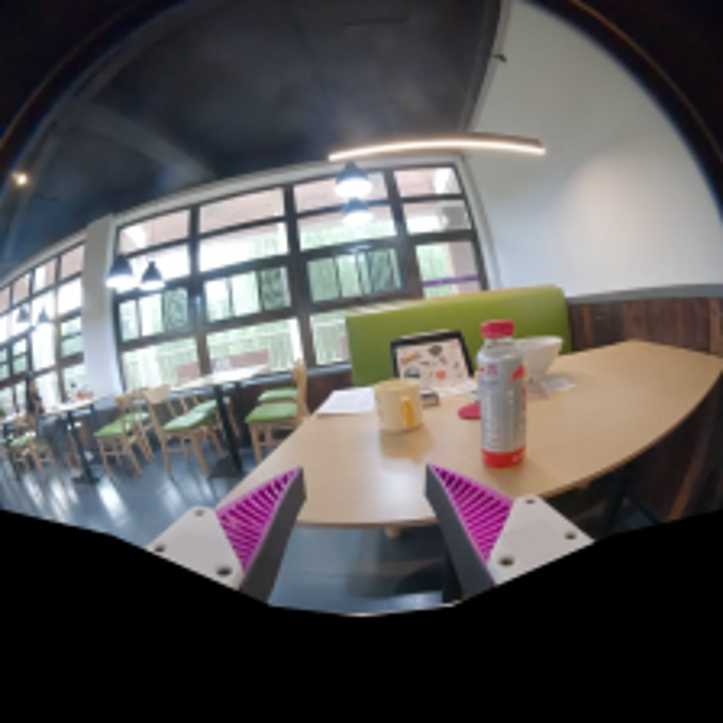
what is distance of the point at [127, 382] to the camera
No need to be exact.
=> 289 centimeters.
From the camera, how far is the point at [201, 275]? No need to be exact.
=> 297 centimeters.
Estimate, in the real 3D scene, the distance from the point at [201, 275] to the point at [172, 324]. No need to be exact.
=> 73 centimeters.
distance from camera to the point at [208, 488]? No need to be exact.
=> 189 centimeters.
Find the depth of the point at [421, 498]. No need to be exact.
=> 27 centimeters.
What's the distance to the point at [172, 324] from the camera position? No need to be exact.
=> 298 centimeters.
